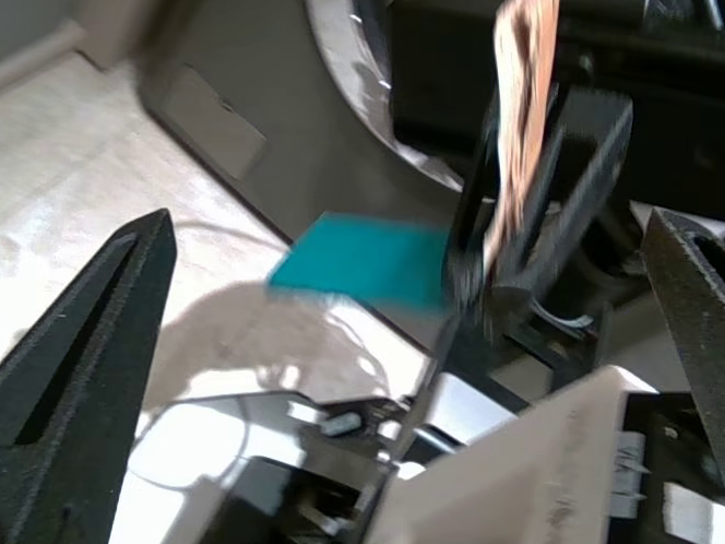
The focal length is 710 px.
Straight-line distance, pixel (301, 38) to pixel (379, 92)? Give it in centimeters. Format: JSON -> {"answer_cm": 11.3}
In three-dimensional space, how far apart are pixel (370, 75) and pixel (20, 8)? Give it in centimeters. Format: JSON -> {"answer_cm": 43.6}
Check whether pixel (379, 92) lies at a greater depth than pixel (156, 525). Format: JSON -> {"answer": true}
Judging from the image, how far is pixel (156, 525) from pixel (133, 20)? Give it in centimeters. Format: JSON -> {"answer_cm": 66.2}
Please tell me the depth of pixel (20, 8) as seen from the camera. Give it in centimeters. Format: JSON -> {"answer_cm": 84.9}
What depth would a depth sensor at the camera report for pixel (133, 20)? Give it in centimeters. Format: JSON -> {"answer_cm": 95.4}
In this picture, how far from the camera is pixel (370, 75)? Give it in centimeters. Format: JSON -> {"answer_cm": 84.7}
